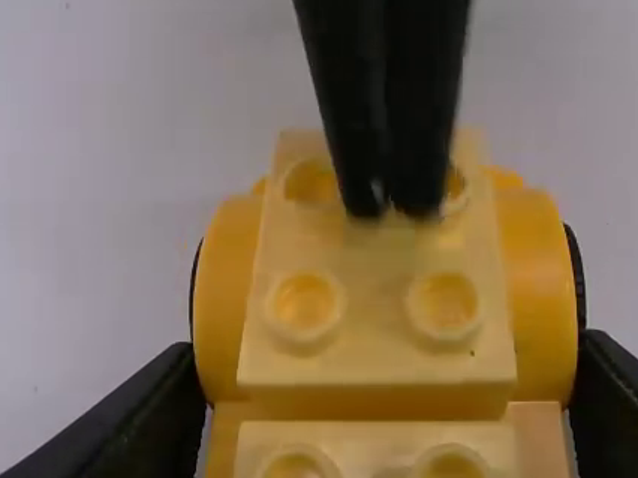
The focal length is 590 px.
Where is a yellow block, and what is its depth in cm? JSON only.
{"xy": [378, 318], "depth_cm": 6.6}
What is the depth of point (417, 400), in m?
0.06
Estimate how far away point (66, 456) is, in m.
0.06
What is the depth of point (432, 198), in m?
0.06
